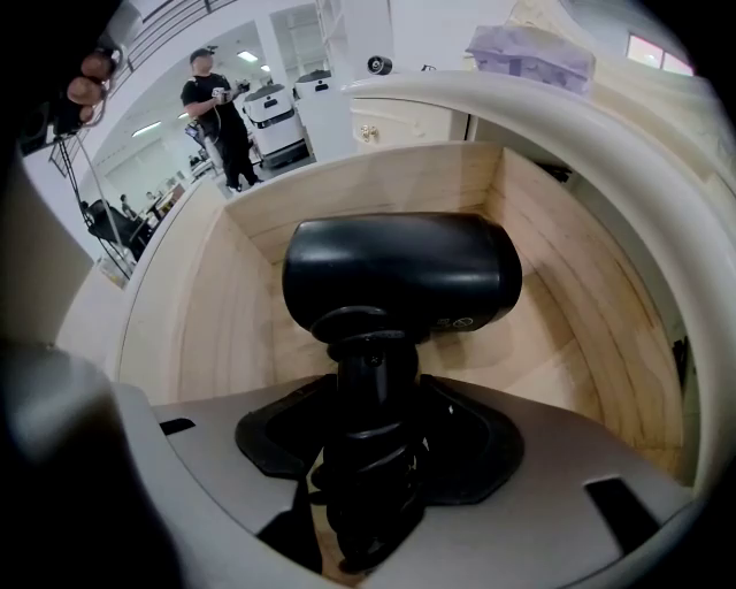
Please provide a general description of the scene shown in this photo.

The wide-angle view looks into an open wooden drawer, with a glossy black object in front of the camera and parts of a gripper along the lower edge. Pale furniture surrounds the drawer. In the background, a bright indoor space contains white machines and at least one standing person.

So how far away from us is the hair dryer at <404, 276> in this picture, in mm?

78 mm.

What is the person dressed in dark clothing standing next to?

The person is standing next to a white machine with dark panels.

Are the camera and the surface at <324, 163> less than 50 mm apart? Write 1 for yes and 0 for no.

0

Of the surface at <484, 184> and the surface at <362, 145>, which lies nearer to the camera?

The surface at <484, 184>.

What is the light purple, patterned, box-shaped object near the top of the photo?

It appears to be a tissue box or its cover.

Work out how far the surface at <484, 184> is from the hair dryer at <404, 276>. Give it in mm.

167 mm.

